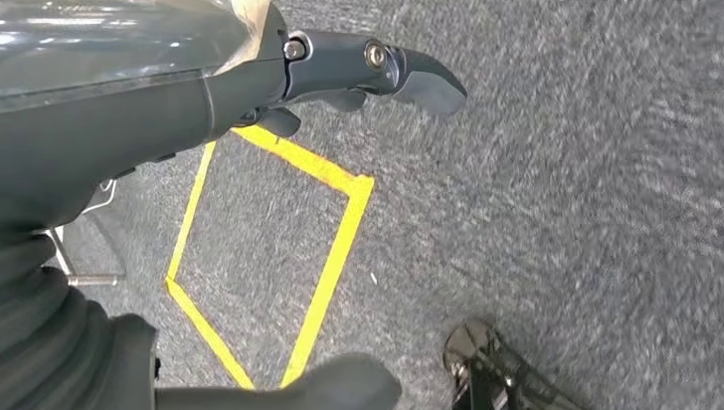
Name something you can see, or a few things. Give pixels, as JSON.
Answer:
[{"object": "yellow tape square", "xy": [333, 259]}]

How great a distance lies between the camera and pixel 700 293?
45.3 centimetres

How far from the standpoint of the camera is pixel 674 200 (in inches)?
18.58

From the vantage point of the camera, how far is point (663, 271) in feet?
1.55

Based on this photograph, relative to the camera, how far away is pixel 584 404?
1.674 feet

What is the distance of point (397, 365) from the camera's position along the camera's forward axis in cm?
66.9

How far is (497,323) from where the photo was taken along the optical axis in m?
0.58
